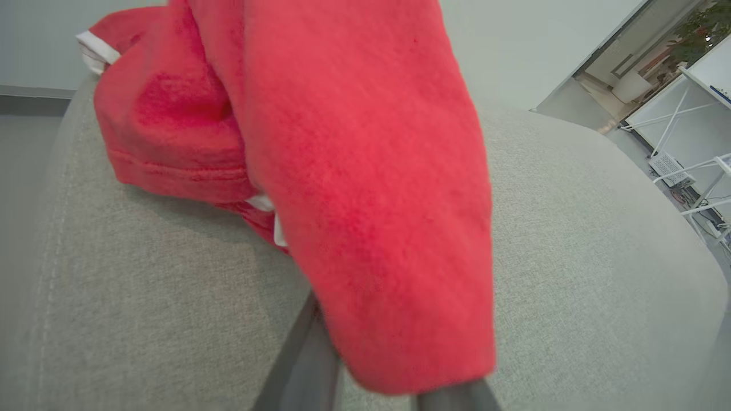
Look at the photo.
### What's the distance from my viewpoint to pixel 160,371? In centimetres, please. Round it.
12

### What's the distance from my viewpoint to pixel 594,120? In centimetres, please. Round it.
267

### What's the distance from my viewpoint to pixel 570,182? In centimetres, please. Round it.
38

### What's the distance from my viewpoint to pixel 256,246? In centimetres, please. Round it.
16

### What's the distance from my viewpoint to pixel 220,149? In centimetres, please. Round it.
12

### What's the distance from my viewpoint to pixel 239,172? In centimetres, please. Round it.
12

